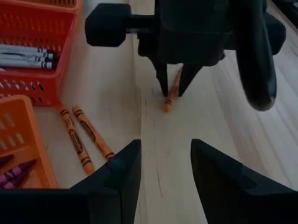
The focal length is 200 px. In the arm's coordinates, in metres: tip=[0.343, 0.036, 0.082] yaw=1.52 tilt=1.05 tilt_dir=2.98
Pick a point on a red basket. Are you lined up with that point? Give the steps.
Red basket: at (38, 25)
Spot straight below the gripper: (138, 198)
Offset right in the picture ≈ -0.135 m
Offset up in the picture ≈ 0.184 m
Picture right, in the arm's axes = (cos(yaw), sin(yaw)) = (cos(1.52), sin(1.52)) = (0.051, 0.999)
Picture up, in the arm's axes = (-sin(yaw), cos(yaw)) = (-0.999, 0.051)
Move = offset right · picture right + offset up · picture up = -0.135 · (0.051, 0.999) + 0.184 · (-0.999, 0.051) = (-0.191, -0.125) m
New position = tip + move = (0.343, 0.036) + (-0.191, -0.125) = (0.152, -0.089) m
Distance to move = √((-0.191)² + (-0.125)²) = 0.228 m
Lined up (within 0.02 m)? 0.228 ≥ 0.02, so no
